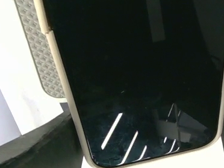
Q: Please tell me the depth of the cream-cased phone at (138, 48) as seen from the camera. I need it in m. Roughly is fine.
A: 0.11
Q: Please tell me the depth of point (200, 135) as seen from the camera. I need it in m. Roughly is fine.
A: 0.13
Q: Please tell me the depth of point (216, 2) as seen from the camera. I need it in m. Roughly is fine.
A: 0.10
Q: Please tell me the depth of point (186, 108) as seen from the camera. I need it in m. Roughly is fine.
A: 0.12
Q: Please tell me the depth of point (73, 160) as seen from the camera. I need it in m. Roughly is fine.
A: 0.12
